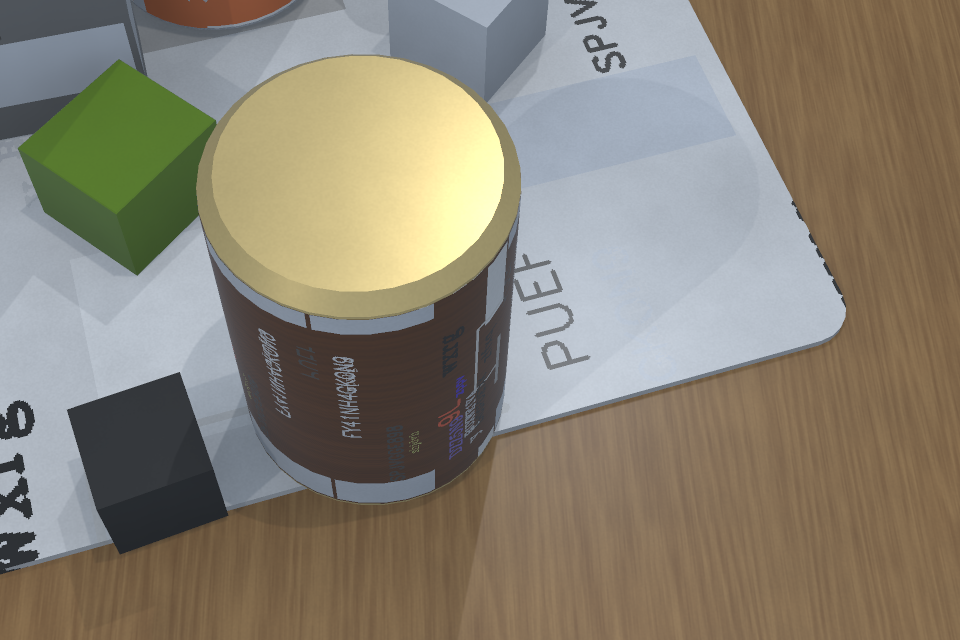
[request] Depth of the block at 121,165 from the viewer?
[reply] around 415 mm
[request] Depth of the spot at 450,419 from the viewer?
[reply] around 364 mm
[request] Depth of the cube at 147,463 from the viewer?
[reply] around 370 mm
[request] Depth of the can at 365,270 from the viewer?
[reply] around 308 mm
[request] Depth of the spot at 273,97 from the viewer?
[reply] around 332 mm
